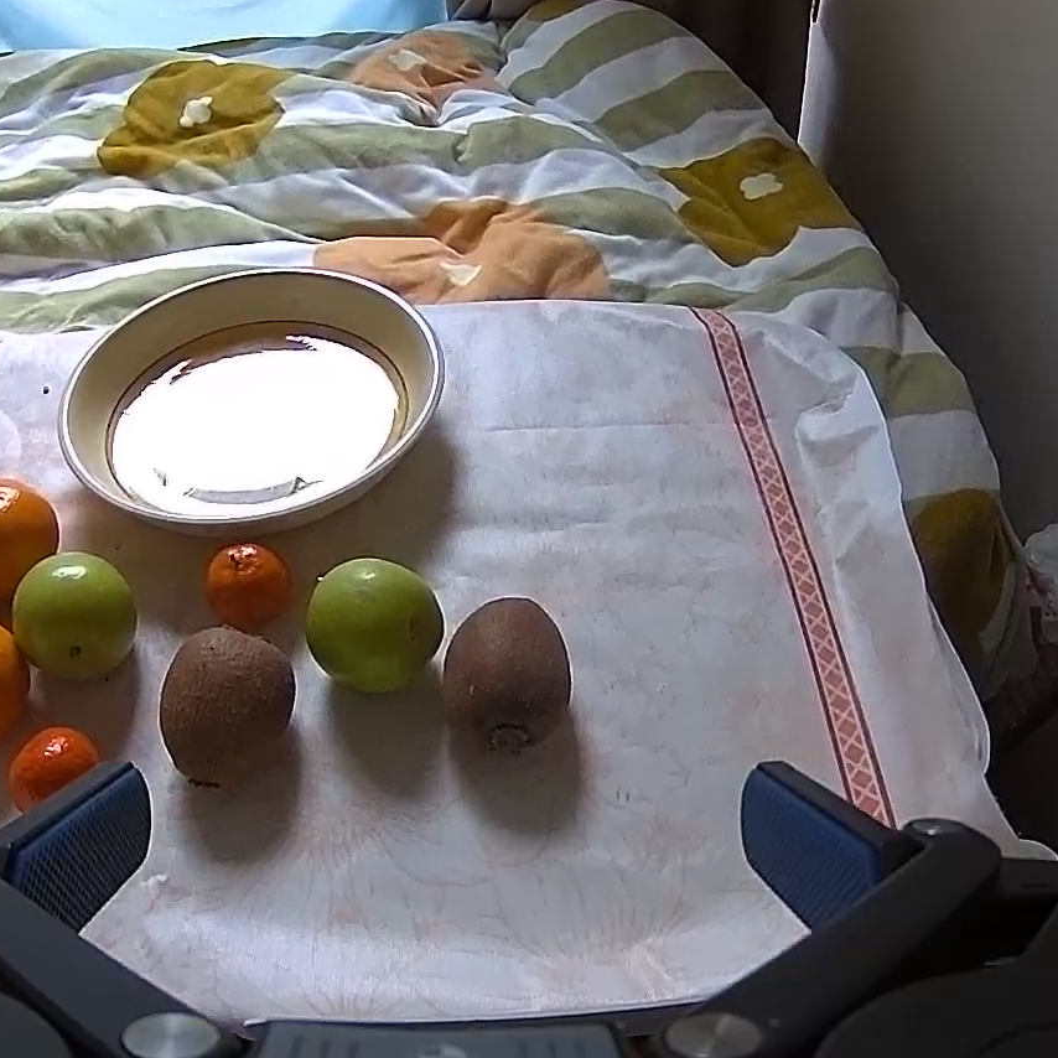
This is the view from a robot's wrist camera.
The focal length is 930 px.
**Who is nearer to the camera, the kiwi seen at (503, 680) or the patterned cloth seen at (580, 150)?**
The kiwi.

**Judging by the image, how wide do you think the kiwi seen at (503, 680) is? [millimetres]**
Around 49 millimetres.

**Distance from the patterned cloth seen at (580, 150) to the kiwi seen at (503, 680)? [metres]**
Around 0.807 metres.

